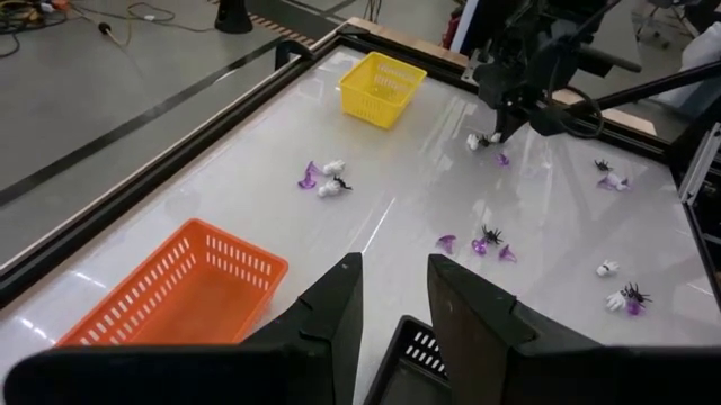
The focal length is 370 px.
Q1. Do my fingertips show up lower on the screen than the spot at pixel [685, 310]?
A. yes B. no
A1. B

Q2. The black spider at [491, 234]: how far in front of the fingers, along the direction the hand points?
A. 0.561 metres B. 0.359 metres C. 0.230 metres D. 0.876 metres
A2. B

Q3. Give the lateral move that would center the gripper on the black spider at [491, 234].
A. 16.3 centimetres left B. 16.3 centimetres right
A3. B

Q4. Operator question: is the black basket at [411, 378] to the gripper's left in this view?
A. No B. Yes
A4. A

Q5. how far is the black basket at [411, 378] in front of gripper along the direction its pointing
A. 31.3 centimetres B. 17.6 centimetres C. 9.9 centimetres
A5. B

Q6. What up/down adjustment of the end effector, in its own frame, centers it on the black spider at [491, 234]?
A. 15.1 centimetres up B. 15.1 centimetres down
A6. B

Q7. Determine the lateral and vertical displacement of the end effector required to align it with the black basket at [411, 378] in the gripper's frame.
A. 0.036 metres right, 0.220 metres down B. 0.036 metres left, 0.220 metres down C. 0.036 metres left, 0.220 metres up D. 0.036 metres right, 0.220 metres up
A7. A

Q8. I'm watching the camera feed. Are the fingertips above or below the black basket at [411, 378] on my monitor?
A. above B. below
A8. A

